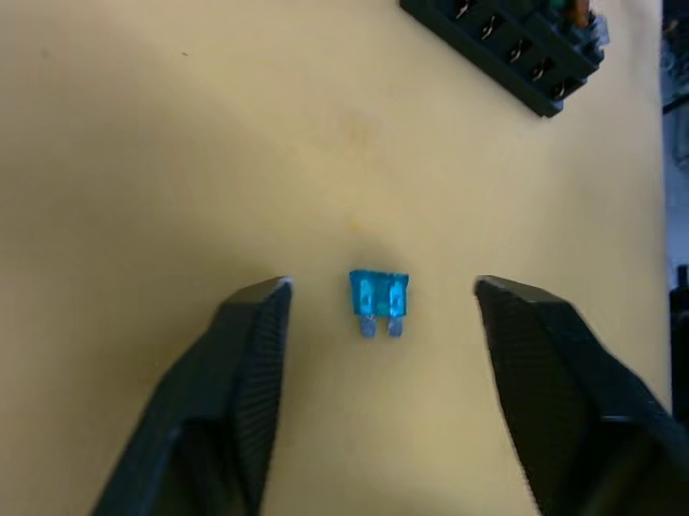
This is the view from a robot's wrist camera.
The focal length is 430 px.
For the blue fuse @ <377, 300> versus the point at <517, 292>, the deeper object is the blue fuse @ <377, 300>.
